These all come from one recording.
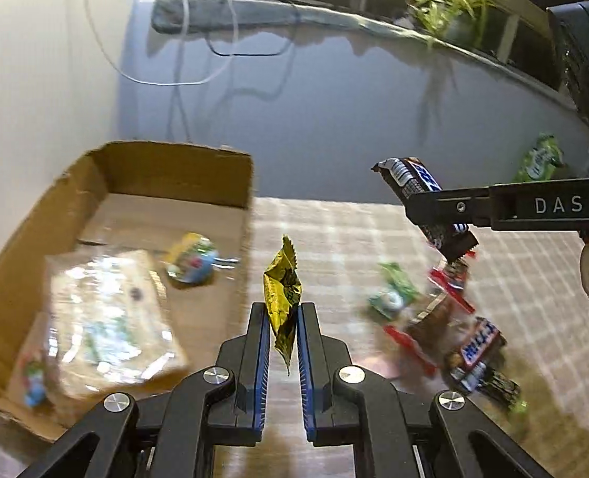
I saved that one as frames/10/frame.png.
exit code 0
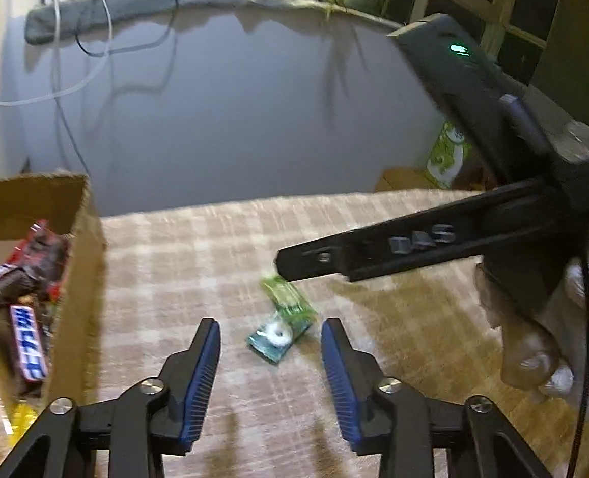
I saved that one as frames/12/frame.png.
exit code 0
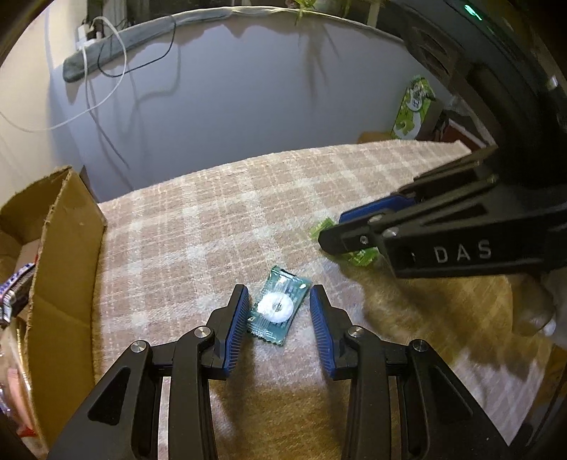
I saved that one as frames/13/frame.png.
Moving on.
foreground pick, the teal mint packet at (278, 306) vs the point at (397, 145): The teal mint packet at (278, 306).
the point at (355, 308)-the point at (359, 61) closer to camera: The point at (355, 308).
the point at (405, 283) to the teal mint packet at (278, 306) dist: 9.3 cm.
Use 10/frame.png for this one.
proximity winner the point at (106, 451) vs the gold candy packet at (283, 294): The point at (106, 451).
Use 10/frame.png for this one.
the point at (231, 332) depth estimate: 21.6 cm.
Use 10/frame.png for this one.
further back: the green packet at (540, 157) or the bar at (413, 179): The green packet.
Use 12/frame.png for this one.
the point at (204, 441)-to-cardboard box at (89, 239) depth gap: 3.4 cm.
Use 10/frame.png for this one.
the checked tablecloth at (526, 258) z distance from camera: 34.9 cm.
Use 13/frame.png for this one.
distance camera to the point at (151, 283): 12.3 cm.
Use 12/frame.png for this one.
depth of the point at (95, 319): 17.7 cm.
